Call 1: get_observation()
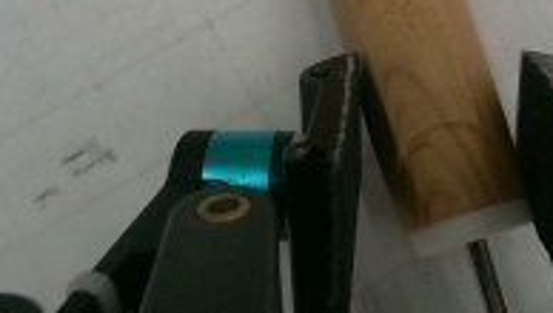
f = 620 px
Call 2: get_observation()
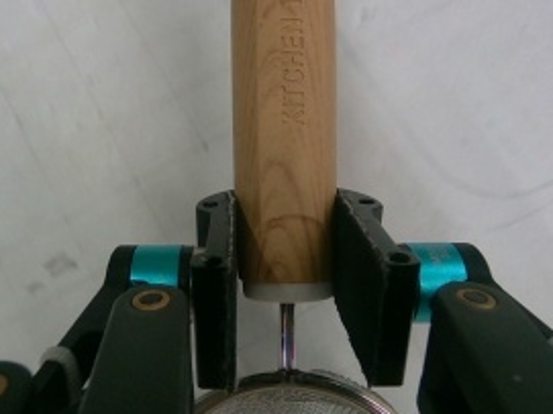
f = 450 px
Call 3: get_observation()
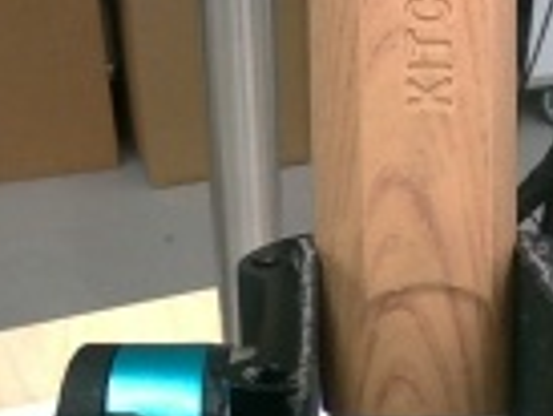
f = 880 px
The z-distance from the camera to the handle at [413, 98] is 10 centimetres.
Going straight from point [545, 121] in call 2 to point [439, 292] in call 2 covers 10 centimetres.
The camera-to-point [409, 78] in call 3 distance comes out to 10 centimetres.
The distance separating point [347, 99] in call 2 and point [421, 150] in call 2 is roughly 3 centimetres.
